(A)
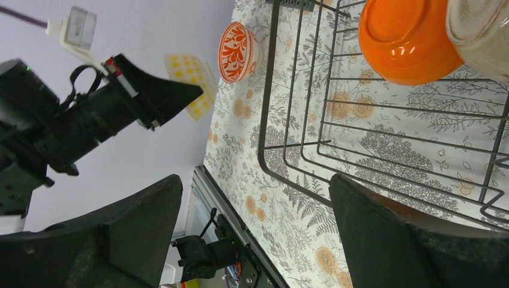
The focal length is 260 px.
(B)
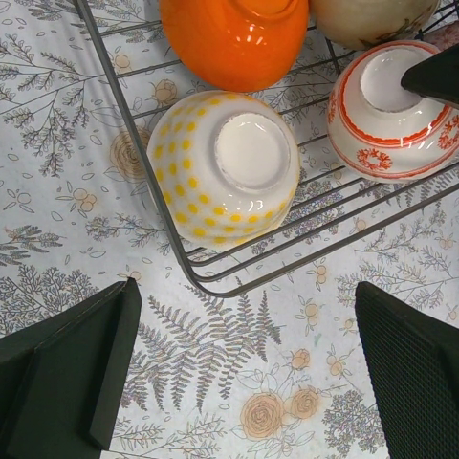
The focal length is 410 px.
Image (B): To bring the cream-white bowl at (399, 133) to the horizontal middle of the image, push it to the left.
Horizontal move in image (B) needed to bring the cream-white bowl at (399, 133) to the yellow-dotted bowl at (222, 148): left.
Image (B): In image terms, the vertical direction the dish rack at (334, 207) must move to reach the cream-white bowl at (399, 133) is up.
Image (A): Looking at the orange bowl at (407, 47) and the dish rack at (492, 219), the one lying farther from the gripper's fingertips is the dish rack.
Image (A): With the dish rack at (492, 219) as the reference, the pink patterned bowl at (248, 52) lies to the left in the picture.
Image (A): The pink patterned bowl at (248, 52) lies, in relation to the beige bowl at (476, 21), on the left side of it in the image.
